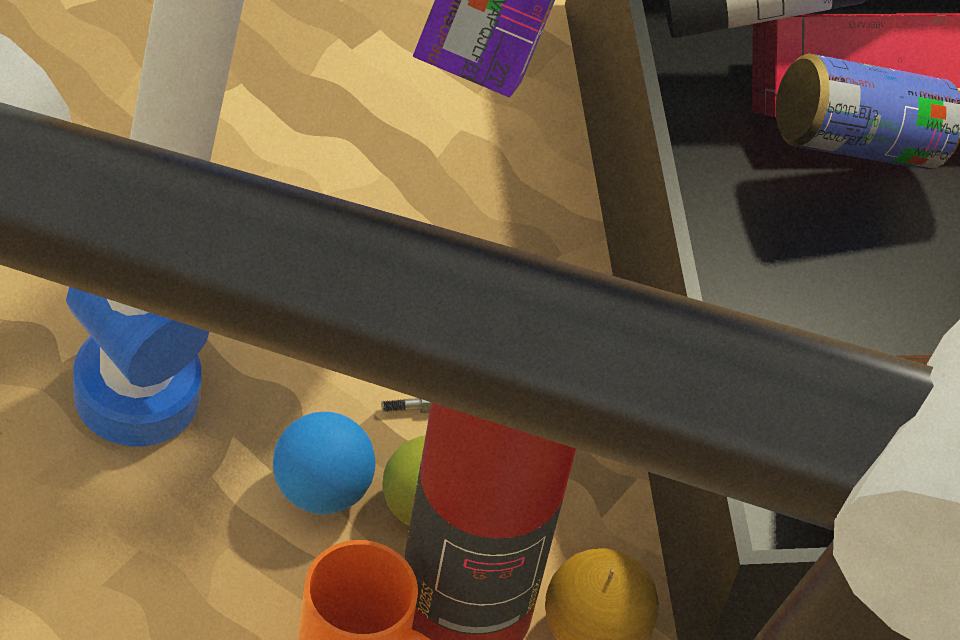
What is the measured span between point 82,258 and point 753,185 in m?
0.874

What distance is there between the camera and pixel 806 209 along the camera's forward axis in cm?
190.3

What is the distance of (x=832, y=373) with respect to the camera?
0.974m

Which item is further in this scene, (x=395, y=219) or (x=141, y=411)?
(x=141, y=411)

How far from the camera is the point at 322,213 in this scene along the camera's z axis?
1.081 metres

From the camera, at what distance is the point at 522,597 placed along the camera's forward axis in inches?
63.08

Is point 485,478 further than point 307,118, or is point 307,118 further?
point 307,118

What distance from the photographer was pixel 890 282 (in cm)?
187.1

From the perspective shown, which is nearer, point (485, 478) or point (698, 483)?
point (698, 483)

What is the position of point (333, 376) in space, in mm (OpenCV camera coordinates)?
(-100, 38, 1771)

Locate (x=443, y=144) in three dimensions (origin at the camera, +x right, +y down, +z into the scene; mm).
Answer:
(-27, -129, 1904)

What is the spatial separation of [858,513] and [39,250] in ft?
1.298

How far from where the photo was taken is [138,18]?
194.3 cm

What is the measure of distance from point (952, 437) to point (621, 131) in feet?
2.949

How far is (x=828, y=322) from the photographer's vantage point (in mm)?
1843

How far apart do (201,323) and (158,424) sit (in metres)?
0.600

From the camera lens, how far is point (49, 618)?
163.8 centimetres
